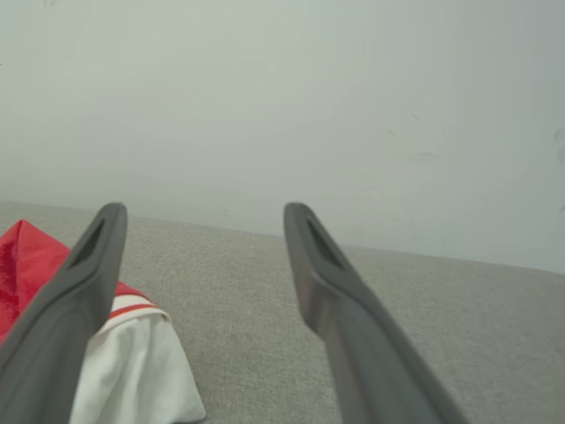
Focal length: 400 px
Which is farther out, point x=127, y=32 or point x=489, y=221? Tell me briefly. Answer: Point x=489, y=221, by depth.
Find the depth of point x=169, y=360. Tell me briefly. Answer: Looks like 21.8 centimetres.
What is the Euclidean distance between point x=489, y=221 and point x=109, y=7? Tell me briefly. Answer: Approximately 61.4 centimetres.
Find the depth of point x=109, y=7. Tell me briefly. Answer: 50.2 centimetres or so.
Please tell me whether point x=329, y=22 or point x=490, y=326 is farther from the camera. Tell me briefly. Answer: I'd go with point x=329, y=22.
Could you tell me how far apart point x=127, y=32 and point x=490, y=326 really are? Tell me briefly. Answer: It's about 53.8 centimetres.
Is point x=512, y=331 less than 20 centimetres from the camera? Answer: no
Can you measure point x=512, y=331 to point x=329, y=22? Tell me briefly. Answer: Just about 39.0 centimetres.
